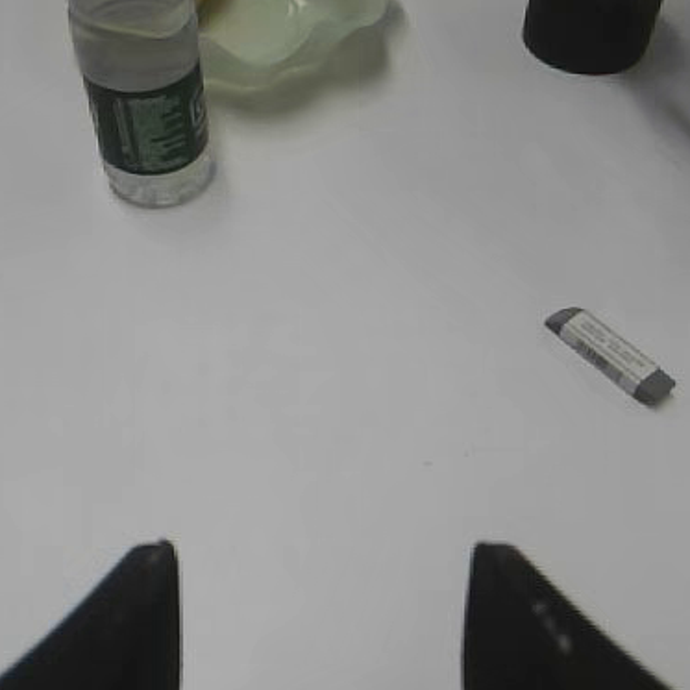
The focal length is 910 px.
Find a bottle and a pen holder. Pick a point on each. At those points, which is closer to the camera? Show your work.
Bottle: at (134, 13), depth ≈ 41.1 cm
Pen holder: at (592, 8), depth ≈ 53.0 cm
Depths: 41.1 < 53.0
Closer to the camera: bottle
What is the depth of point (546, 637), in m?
0.092
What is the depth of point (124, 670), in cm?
9.1
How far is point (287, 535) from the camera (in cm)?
37.5
